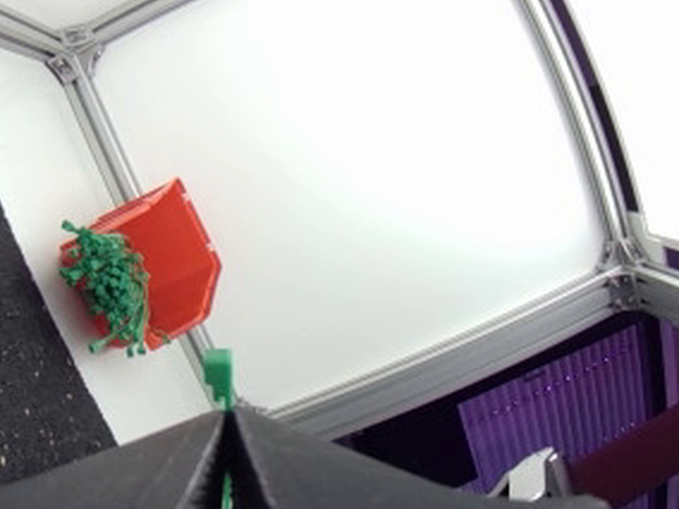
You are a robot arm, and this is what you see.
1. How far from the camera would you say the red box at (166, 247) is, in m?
0.718 m
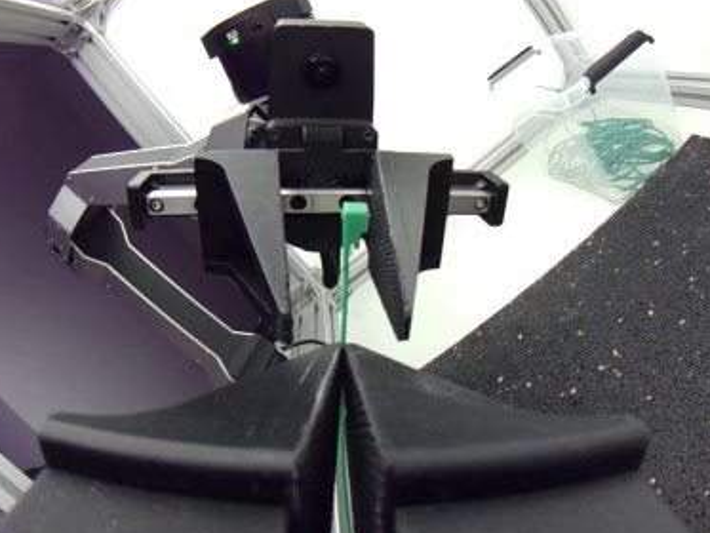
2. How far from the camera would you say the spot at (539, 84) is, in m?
0.628 m
